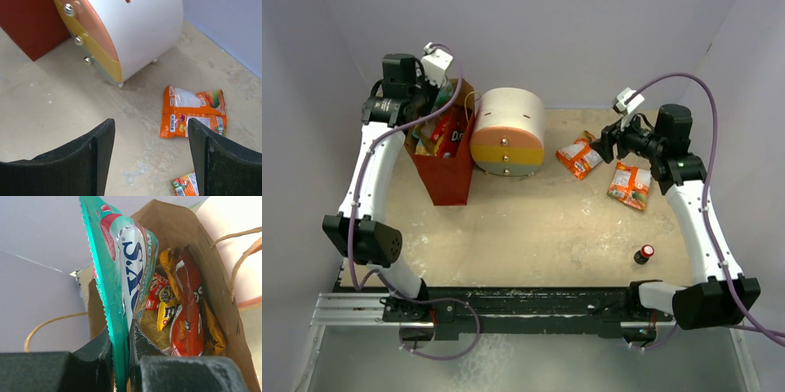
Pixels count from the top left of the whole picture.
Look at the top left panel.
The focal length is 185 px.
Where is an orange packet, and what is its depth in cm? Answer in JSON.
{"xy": [191, 111], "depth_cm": 44.8}
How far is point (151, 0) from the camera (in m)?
0.31
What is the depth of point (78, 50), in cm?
52.0
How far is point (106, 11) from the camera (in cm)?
27.5
